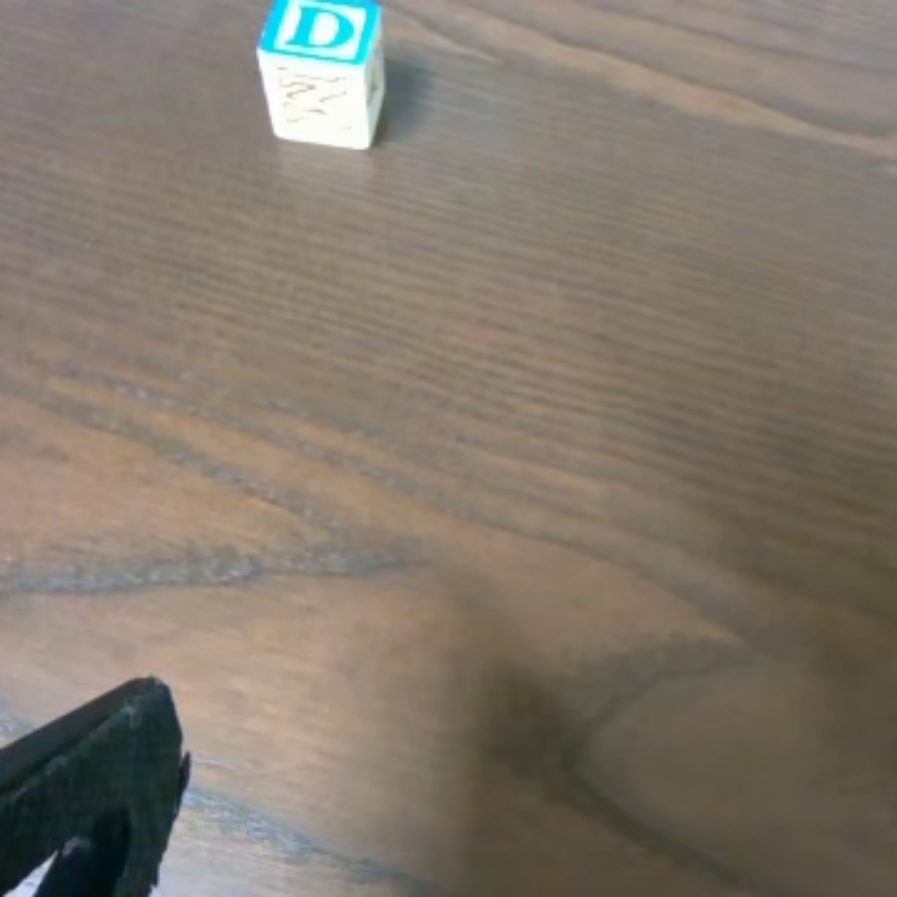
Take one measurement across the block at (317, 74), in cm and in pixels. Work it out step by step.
Real size ≈ 3.3 cm
Edge pixels: (262, 74), (382, 74)
Size in pixels = 382 - 262 = 120 px
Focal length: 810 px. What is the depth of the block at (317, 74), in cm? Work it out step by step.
Distance = focal length × real size / size in pixels = 810 × 3.3 / 120 = 22.3 cm
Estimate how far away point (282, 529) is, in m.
0.19
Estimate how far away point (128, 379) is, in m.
0.20
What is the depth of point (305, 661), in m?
0.18
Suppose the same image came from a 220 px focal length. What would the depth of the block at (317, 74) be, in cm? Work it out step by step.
Distance = focal length × real size / size in pixels = 220 × 3.3 / 120 = 6.0 cm
